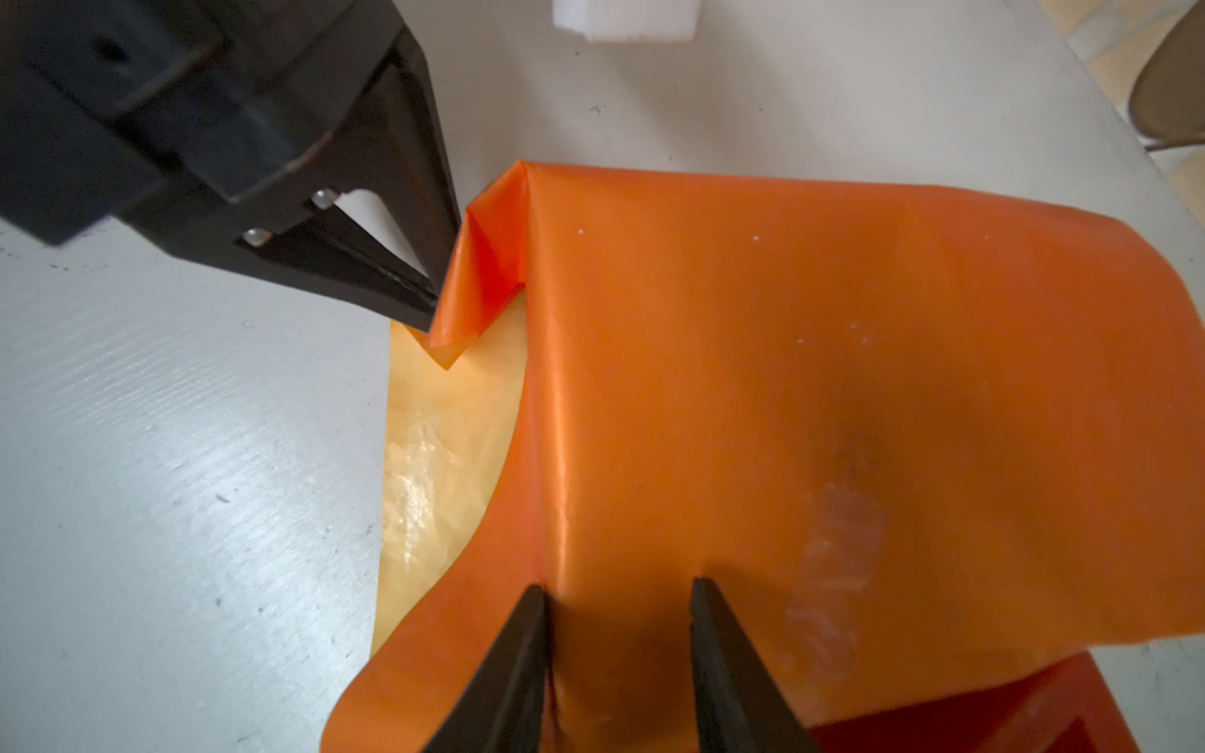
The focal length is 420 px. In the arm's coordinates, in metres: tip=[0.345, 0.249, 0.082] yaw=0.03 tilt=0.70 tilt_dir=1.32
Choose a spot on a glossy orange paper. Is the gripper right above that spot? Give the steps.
Glossy orange paper: at (863, 398)
Where the gripper would land: (611, 607)
Error right in the picture ≈ 0.067 m
Error up in the picture ≈ 0.044 m
Picture right, in the arm's axes = (cos(yaw), sin(yaw)) = (cos(0.03), sin(0.03)) = (1.000, 0.030)
Picture up, in the arm's axes = (-sin(yaw), cos(yaw)) = (-0.030, 1.000)
Move = error right × picture right + error up × picture up = 0.067 × (1.000, 0.030) + 0.044 × (-0.030, 1.000) = (0.066, 0.046) m
Target = tip + move = (0.345, 0.249) + (0.066, 0.046) = (0.411, 0.295) m
Distance to move = √(0.066² + 0.046²) = 0.080 m
Lined up (within 0.02 m)? 0.080 ≥ 0.02, so no
